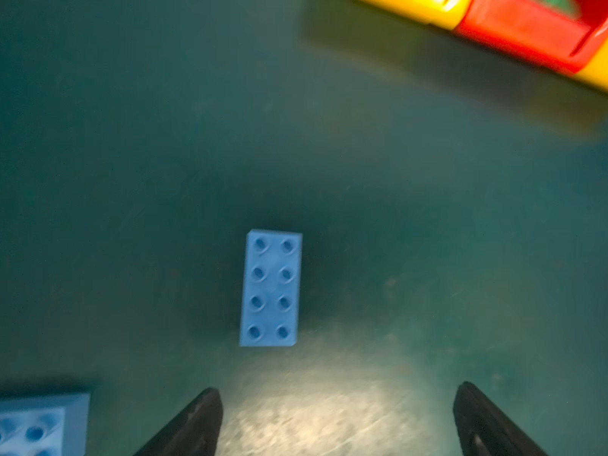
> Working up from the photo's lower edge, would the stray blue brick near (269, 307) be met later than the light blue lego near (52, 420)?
Yes
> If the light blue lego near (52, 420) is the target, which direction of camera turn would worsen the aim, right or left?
Right
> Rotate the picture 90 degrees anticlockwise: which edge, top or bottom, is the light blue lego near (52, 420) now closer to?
Bottom
